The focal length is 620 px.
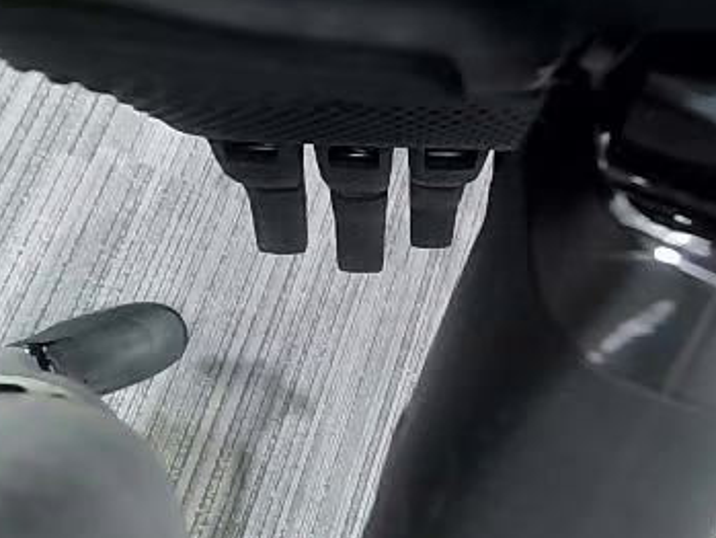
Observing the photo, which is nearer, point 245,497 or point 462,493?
point 462,493

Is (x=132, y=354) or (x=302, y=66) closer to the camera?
(x=302, y=66)

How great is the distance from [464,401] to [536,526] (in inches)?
0.57

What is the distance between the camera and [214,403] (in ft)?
1.962

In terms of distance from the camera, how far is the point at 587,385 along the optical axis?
2.28 inches

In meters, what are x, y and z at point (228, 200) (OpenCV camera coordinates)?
(-0.123, -0.067, 0.625)

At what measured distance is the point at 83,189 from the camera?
1.921ft

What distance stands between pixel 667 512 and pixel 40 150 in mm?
615

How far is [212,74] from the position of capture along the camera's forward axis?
2.62 inches

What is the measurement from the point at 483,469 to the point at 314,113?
0.047 meters

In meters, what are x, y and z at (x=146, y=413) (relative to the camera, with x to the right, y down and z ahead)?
(-0.183, 0.127, 0.579)

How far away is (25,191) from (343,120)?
56.6 cm

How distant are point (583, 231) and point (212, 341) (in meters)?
0.572

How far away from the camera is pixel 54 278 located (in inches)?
22.49

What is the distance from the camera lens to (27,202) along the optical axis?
1.875 feet

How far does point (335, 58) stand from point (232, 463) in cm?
58.4

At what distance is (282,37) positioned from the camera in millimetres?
58

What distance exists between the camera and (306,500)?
0.616 m

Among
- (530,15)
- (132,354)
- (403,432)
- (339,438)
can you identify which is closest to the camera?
(530,15)

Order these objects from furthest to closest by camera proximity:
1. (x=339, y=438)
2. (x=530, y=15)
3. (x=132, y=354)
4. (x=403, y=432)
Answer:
(x=339, y=438) > (x=132, y=354) > (x=403, y=432) > (x=530, y=15)

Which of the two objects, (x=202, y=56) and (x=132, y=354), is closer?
(x=202, y=56)

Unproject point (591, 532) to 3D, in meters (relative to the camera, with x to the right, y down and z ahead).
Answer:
(0.024, 0.027, 0.062)

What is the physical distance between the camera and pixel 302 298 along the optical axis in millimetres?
637
